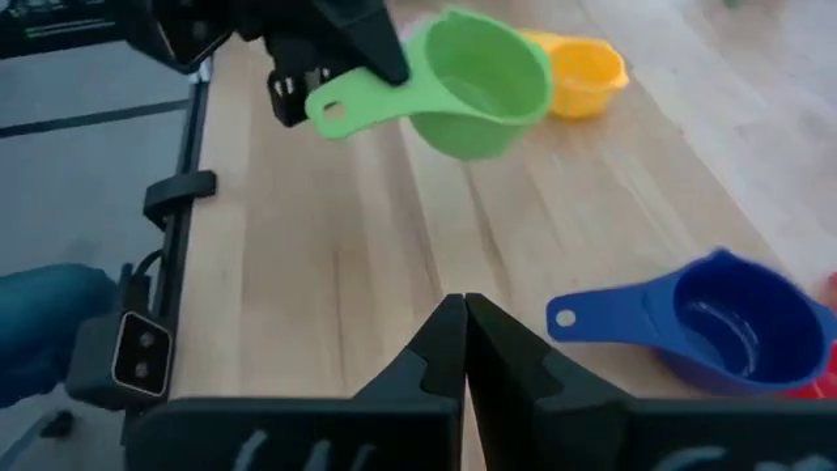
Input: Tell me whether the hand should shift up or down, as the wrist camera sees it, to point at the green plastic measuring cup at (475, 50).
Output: Up.
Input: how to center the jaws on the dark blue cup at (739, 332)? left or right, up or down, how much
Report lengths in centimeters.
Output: Right: 17.6 centimeters, down: 8.4 centimeters.
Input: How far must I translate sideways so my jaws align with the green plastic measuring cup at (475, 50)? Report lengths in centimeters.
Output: Right: 1.8 centimeters.
